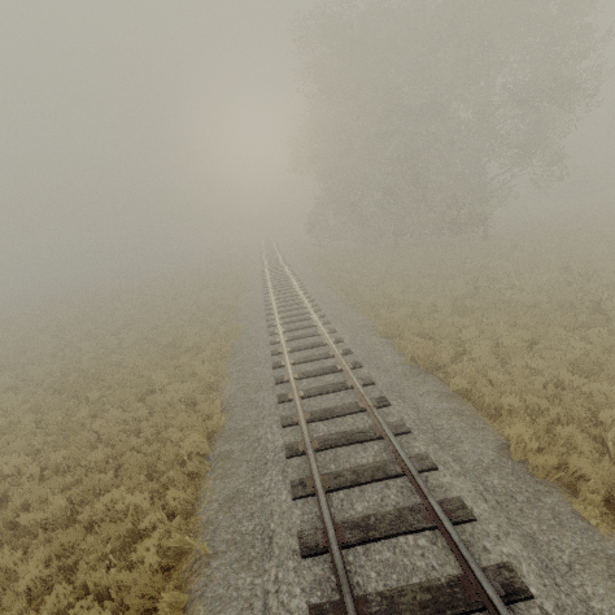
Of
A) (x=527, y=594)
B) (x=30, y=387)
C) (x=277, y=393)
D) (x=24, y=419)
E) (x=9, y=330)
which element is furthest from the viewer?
(x=9, y=330)

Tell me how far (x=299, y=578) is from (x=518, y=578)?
2629 mm

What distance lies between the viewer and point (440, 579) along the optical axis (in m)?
4.84

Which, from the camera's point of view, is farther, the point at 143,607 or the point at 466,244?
the point at 466,244

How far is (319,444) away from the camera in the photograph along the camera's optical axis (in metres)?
8.06

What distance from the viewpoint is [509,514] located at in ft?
19.4

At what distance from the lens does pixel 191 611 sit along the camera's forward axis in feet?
17.0

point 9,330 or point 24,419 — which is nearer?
point 24,419

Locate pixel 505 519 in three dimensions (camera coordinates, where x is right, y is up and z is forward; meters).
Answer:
(2.77, -2.99, 5.76)

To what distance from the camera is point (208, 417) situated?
1126 centimetres

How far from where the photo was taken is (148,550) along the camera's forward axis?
6.65m

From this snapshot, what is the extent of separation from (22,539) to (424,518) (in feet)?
24.4

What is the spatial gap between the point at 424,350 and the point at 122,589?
878 cm

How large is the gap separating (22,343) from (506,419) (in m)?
26.7

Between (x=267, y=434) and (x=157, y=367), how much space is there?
27.3 ft

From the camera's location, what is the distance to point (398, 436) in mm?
8021

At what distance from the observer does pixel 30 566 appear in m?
6.25

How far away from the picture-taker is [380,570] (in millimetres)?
5132

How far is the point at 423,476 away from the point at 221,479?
379 cm

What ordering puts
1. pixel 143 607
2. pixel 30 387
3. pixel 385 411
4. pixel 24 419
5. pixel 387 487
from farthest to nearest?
pixel 30 387 > pixel 24 419 > pixel 385 411 > pixel 387 487 > pixel 143 607

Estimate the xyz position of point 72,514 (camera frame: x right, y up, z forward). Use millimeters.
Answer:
(-4936, -4344, 8161)

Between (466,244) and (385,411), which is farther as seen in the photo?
(466,244)

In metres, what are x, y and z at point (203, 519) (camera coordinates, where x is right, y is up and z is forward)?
(-1.84, -3.73, 6.94)
